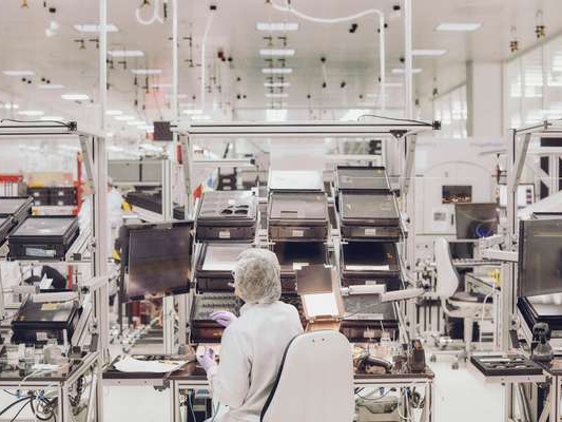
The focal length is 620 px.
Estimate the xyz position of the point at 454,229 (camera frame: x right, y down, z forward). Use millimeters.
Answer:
(1923, 204, 6890)

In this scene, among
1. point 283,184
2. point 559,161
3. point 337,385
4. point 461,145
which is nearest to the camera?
point 337,385

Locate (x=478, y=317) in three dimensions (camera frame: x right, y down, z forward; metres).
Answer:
(1.87, 1.01, 5.92)

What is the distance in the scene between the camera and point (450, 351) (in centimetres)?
623

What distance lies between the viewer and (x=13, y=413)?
4.61 m

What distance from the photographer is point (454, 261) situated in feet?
19.4

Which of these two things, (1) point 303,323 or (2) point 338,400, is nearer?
(2) point 338,400

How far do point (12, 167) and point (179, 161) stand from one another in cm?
808

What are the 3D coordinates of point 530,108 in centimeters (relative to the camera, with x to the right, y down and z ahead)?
(456, -188, 1139)

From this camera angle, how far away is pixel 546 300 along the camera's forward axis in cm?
359

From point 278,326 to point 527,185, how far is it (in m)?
5.25

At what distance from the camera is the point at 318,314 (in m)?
3.09

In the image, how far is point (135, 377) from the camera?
303 cm

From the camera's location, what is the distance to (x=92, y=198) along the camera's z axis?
11.4 feet

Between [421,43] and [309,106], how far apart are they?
22.4ft

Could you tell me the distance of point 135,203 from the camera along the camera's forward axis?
14.2 ft

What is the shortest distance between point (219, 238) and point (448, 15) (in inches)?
259

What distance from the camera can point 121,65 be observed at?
12172 millimetres

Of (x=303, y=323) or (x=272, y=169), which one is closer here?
(x=303, y=323)

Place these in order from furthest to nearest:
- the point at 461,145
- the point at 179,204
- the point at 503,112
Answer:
the point at 503,112
the point at 461,145
the point at 179,204

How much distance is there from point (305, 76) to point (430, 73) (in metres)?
2.67

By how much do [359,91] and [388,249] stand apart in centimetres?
1192

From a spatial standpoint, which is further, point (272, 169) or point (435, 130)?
point (272, 169)
